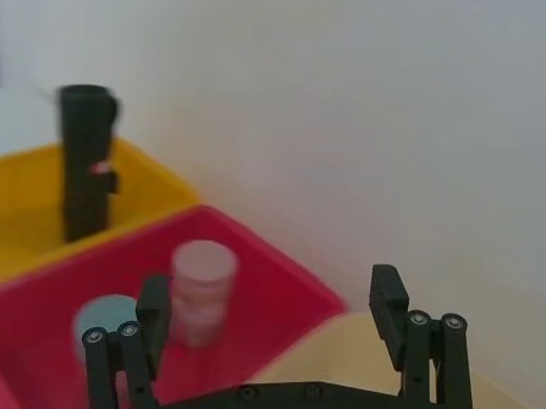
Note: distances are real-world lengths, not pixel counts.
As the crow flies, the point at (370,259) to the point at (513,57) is 20.9 cm.
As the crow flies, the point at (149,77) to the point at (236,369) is 36.8 cm.
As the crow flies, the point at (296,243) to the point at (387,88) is 19.1 cm.
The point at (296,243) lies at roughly 50.5 cm from the camera.
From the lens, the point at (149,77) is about 58.3 cm away.
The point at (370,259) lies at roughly 45.1 cm from the camera.
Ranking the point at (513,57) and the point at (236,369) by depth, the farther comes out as the point at (236,369).
